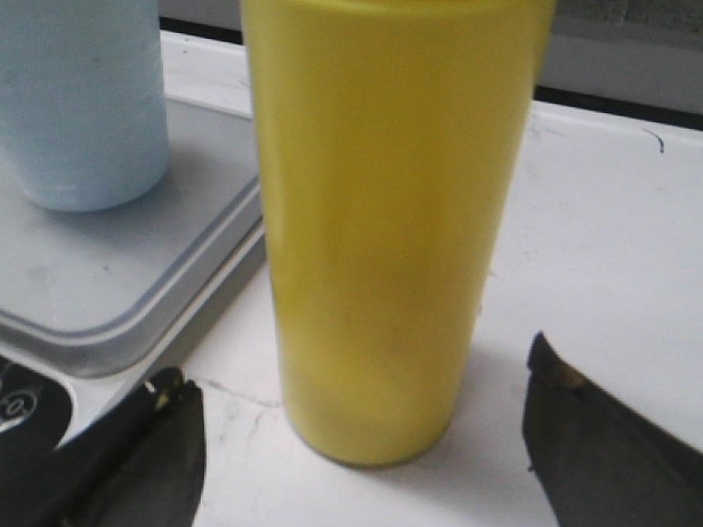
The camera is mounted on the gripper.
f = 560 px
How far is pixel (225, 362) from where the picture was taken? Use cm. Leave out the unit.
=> 21.2
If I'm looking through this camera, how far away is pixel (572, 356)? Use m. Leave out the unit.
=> 0.219
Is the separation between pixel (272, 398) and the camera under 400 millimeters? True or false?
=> True.
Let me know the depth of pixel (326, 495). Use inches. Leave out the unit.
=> 6.9
